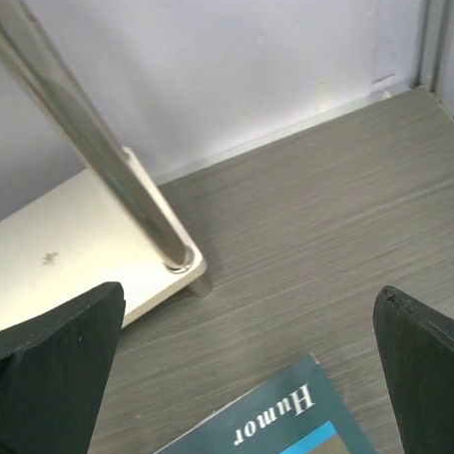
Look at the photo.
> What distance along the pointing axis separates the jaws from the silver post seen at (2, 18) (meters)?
0.13 meters
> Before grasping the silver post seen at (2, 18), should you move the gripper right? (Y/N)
N
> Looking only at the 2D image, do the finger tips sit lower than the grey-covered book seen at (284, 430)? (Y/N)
N
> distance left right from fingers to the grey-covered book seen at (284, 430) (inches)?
1 inch to the right
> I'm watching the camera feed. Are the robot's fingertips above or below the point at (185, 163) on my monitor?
below
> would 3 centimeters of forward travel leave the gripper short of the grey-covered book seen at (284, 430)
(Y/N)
N
